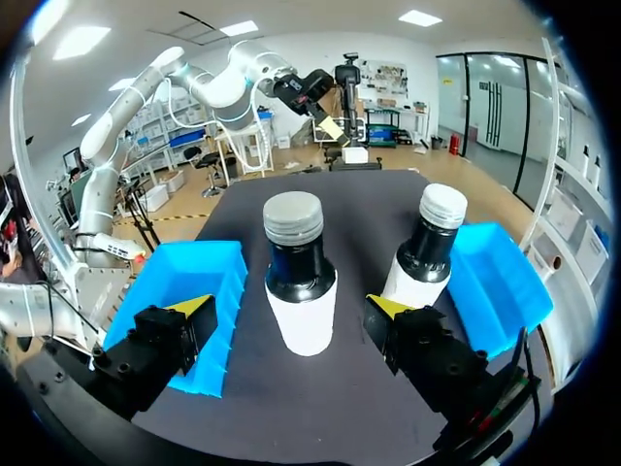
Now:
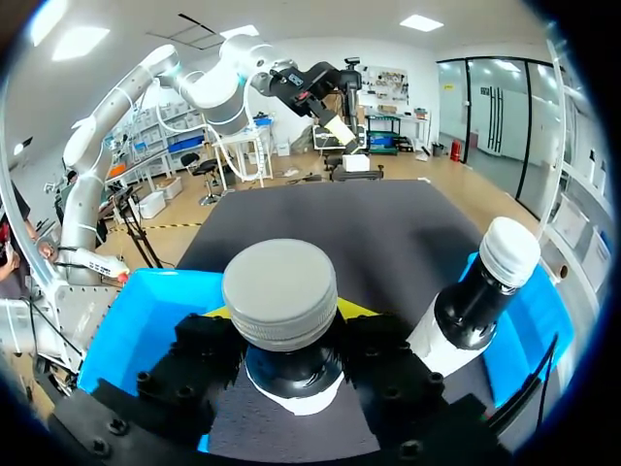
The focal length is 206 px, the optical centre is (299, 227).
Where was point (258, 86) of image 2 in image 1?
[264, 90]
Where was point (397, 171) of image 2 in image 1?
[395, 163]
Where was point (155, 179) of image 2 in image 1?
[158, 172]
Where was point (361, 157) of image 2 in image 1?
[360, 150]
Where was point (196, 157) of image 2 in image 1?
[198, 151]
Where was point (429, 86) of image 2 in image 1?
[428, 81]
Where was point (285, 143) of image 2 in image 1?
[286, 136]
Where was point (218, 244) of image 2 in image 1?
[229, 224]
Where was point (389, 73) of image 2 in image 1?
[388, 67]
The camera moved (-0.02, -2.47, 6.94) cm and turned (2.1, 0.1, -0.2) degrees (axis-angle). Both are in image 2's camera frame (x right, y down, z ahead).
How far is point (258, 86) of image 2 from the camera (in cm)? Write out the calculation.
Same point in image 1: (264, 90)
Lens distortion: too large to triangulate
Depth ≈ 31.2 cm
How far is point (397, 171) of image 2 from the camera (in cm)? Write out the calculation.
Same point in image 1: (395, 163)
Lens distortion: too large to triangulate
Depth ≈ 274.0 cm
